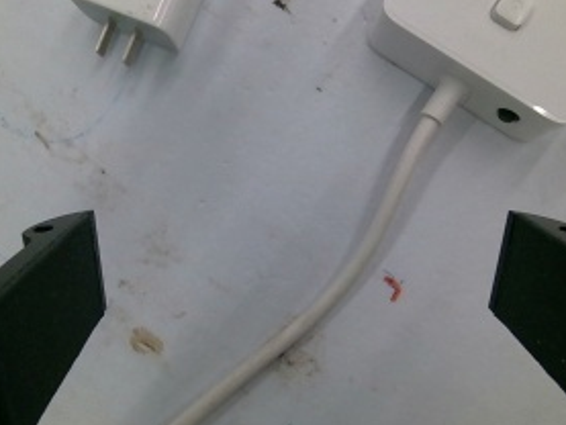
Quick one: depth of point x=483, y=305 (inches)? Answer in JSON. Answer: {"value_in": 7.7}
Find the real distance, not the image one, between point x=560, y=144 and point x=176, y=285. [inches] Answer in JSON. Answer: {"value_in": 7.1}
What depth does the camera see point x=560, y=144 at (inches)? Answer in JSON. Answer: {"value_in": 7.8}
What is the distance between the camera and point x=219, y=78 (inches)? Answer in JSON. Answer: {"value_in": 8.0}
Distance from point x=309, y=33 to point x=483, y=305 (inches)? Answer in JSON. Answer: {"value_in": 5.6}
Measure point x=542, y=45 to point x=219, y=78, straight line. [inches] Answer in JSON. Answer: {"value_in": 5.1}
Could you check which is nearer to the camera, point x=176, y=285 or point x=542, y=45? Answer in JSON. Answer: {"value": "point x=542, y=45"}
Is point x=309, y=33 less than 17 inches out from the lens? Answer in JSON. Answer: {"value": true}
